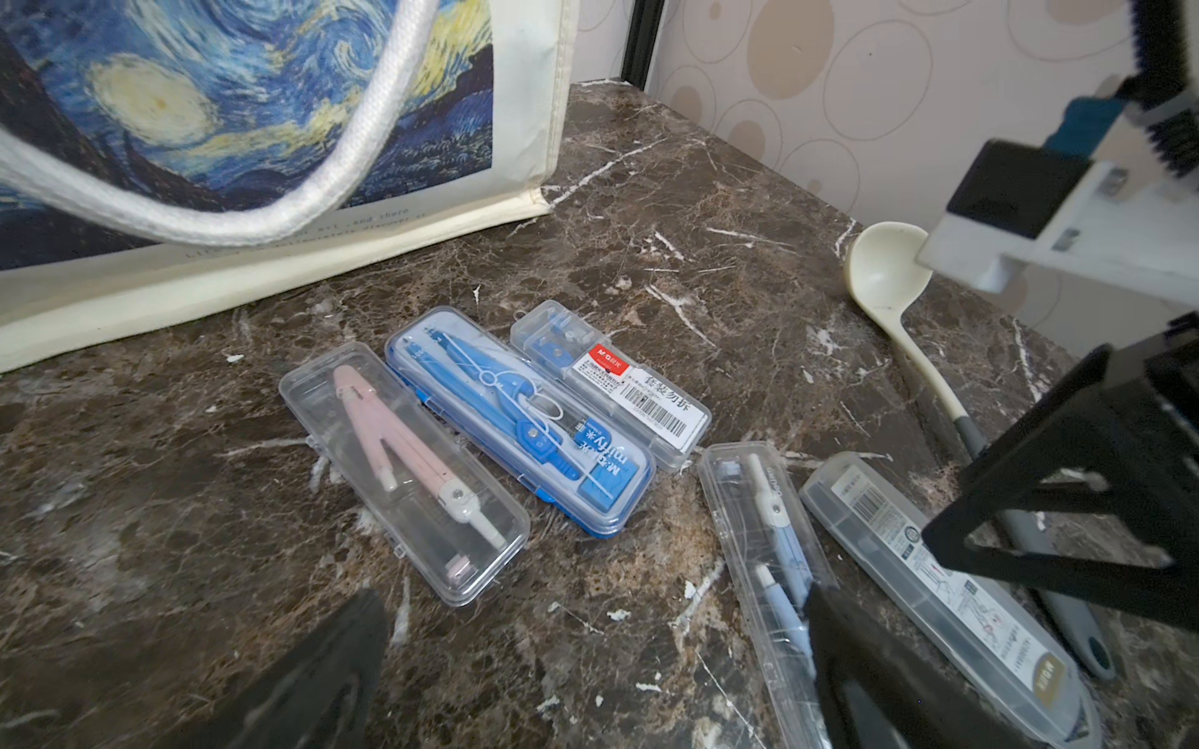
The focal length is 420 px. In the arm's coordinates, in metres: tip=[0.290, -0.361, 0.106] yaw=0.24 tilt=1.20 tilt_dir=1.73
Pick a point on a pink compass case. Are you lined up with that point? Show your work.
Pink compass case: pixel (402, 473)
Spot straight below the gripper: (550, 678)
Offset right in the image ≈ -0.074 m
Offset up in the image ≈ 0.072 m
Image right, in the arm's axes = (cos(yaw), sin(yaw)) = (cos(0.24), sin(0.24)) = (0.971, 0.238)
Image up, in the arm's axes = (-sin(yaw), cos(yaw)) = (-0.238, 0.971)
Move = offset right * image right + offset up * image up = -0.074 * (0.971, 0.238) + 0.072 * (-0.238, 0.971) = (-0.089, 0.052) m
Goal = tip + move = (0.290, -0.361) + (-0.089, 0.052) = (0.201, -0.309) m
Distance to move = sqrt((-0.089)^2 + 0.052^2) = 0.103 m
Lined up (within 0.02 m)? 0.103 >= 0.02, so no
